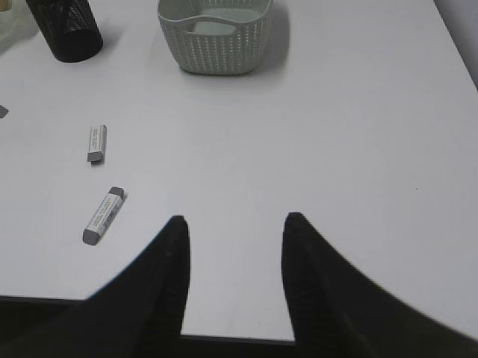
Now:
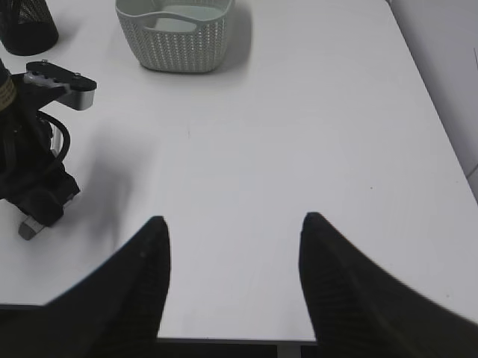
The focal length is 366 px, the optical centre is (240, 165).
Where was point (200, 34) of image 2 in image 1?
[239, 36]
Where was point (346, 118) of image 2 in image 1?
[389, 118]
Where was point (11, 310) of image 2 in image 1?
[62, 305]
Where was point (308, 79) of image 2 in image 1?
[348, 78]
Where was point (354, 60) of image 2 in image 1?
[397, 57]
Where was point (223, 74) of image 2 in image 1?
[261, 75]
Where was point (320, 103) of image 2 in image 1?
[361, 102]
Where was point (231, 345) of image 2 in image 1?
[272, 348]
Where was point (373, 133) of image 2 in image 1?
[419, 133]
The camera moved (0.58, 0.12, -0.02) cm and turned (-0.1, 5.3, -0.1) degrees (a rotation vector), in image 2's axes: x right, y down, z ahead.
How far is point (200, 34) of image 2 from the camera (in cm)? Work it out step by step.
In image 1: (239, 36)
Lens distortion: small
With the camera's turn undone = (239, 36) rotated by (0.1, -5.3, 0.1) degrees = (205, 35)
Shift in x = 205 - 200 = 5 px, too small to triangulate
Depth by eye ≈ 46.2 cm
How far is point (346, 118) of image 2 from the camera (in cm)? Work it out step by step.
In image 1: (389, 118)
Lens distortion: small
With the camera's turn undone = (389, 118) rotated by (0.1, -5.3, 0.1) degrees = (351, 119)
Shift in x = 351 - 346 = 5 px, too small to triangulate
Depth by eye ≈ 46.8 cm
